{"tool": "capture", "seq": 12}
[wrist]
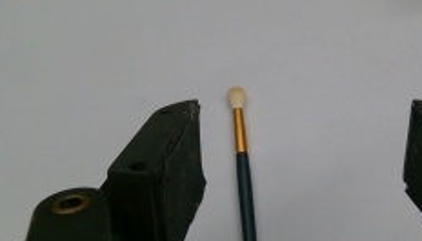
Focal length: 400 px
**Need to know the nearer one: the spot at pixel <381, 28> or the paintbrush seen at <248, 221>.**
the paintbrush seen at <248, 221>

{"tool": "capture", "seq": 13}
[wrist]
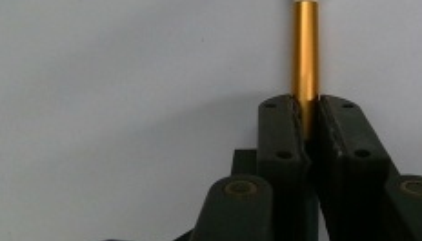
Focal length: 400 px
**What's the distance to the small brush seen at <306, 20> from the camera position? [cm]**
10.2 cm

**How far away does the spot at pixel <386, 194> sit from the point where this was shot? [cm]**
6.8 cm

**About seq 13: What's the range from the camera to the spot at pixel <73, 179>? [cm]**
11.8 cm

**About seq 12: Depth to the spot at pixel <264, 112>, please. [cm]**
26.1 cm

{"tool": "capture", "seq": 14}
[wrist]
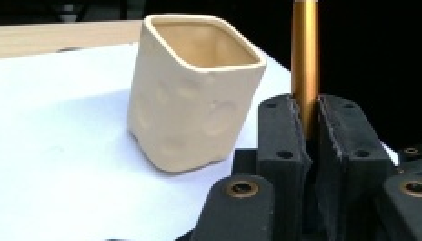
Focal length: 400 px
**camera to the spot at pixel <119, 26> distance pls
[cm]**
57.9 cm

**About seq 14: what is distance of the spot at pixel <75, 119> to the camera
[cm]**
37.5 cm

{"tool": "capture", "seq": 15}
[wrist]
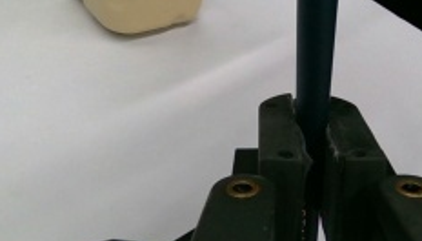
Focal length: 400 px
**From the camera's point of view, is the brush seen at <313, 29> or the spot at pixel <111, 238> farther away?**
the spot at pixel <111, 238>

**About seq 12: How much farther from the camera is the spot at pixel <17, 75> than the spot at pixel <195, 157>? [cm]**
20.2 cm

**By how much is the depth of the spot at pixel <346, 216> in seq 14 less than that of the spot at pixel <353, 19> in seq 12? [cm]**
24.1 cm

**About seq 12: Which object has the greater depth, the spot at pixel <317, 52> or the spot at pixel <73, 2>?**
the spot at pixel <73, 2>

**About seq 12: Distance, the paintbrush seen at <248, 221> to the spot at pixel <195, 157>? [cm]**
12.4 cm

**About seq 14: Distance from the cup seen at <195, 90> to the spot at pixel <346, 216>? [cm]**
21.8 cm

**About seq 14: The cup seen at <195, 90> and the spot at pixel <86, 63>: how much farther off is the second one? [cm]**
16.2 cm

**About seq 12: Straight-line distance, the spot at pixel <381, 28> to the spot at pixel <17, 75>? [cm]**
27.6 cm

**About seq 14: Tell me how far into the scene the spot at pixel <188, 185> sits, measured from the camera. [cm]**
34.3 cm

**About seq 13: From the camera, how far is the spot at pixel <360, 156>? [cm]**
7.3 cm

